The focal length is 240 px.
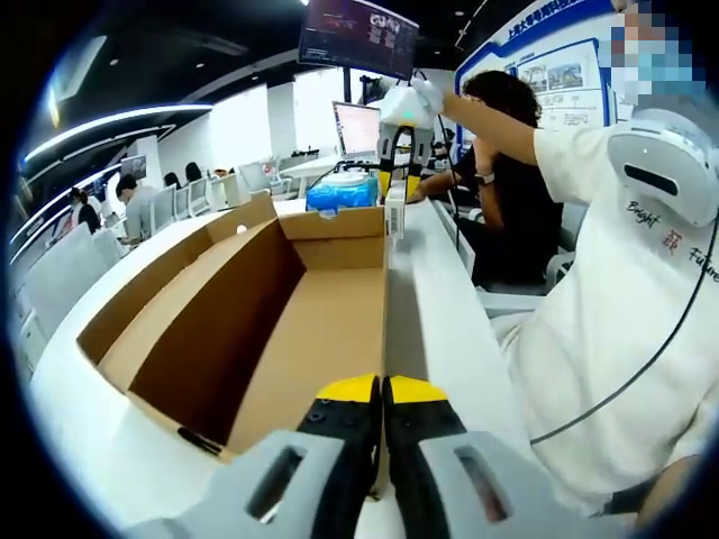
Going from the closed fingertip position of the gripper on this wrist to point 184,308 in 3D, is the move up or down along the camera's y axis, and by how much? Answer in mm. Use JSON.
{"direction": "up", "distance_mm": 24}

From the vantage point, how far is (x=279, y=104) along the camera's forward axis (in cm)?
363.3

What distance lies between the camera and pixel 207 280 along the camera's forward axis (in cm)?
16.1

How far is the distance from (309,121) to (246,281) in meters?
4.89

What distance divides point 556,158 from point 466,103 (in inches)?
7.46

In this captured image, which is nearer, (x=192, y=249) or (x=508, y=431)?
(x=508, y=431)

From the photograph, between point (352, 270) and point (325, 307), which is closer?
point (325, 307)

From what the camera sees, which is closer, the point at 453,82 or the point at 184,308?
the point at 184,308

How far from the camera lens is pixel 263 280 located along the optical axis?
25.1 centimetres

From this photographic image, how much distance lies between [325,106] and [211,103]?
2823 mm

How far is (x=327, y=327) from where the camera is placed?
0.23 metres

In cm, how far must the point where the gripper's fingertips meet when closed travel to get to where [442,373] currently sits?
9.9

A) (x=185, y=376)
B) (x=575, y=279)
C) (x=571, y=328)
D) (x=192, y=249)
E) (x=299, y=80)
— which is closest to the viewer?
(x=185, y=376)

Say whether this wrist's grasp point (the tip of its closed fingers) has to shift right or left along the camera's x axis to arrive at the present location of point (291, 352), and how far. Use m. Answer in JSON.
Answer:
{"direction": "left", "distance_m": 0.078}

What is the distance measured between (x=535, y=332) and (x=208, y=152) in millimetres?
6174

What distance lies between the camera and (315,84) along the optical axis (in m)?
3.49

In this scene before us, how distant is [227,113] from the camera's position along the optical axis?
3558 mm

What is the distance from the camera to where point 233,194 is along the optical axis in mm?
3341

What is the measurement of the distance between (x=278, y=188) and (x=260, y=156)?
7.236 ft

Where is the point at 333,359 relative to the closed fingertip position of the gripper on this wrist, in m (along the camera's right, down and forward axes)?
(-0.036, 0.027, 0.072)

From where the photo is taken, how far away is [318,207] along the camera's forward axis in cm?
33.9

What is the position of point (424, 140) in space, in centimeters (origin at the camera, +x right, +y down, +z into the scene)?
(7.6, -21.1, 33.1)

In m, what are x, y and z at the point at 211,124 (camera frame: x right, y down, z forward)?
(-3.764, -3.393, 3.586)

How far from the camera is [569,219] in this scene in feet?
2.65

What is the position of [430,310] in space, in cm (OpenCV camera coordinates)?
(6.2, 4.4, 26.6)

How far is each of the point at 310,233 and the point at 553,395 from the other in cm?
35.4

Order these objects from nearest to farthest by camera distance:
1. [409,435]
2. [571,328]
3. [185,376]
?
[409,435]
[185,376]
[571,328]
